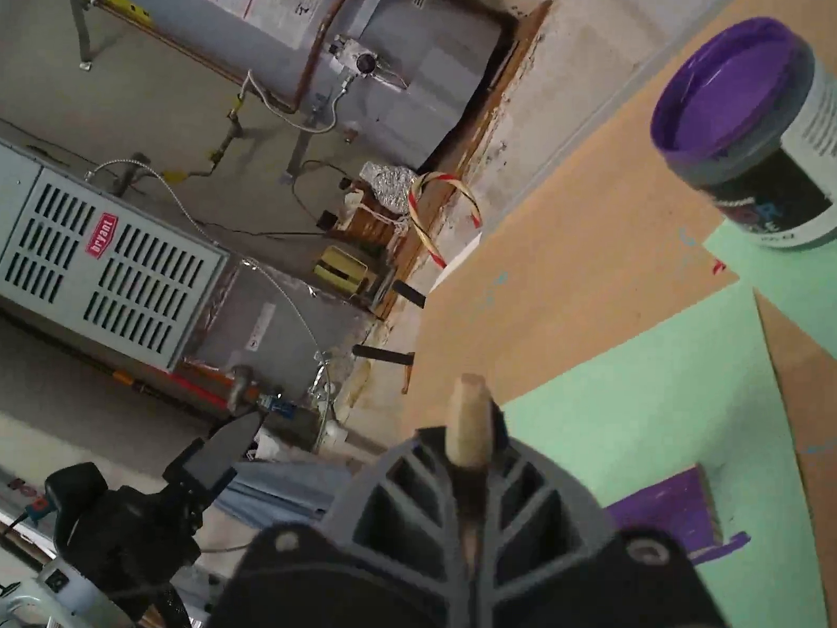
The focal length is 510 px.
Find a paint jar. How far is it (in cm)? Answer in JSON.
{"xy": [753, 122], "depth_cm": 17.6}
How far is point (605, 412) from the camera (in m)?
0.277
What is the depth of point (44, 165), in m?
1.140
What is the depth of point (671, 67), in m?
0.372
